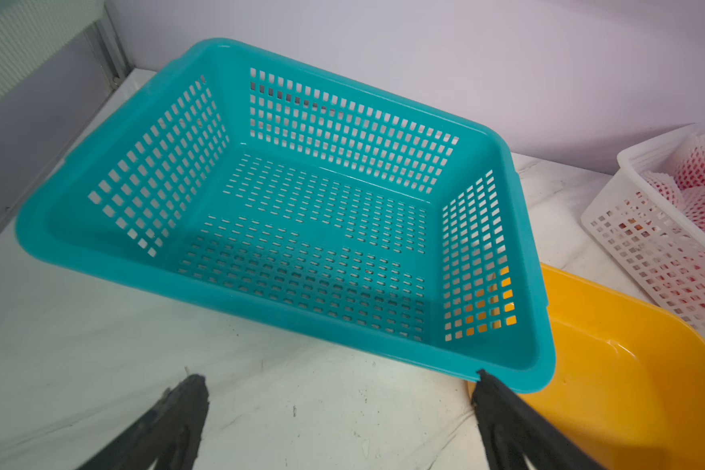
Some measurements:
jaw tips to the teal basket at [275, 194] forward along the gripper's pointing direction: 25.5 centimetres
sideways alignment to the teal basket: left by 8.5 centimetres
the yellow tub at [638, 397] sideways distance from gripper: right by 32.0 centimetres
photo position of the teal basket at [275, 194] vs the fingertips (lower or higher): higher
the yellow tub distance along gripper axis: 12.6 centimetres
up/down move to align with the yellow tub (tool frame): down by 19.0 centimetres
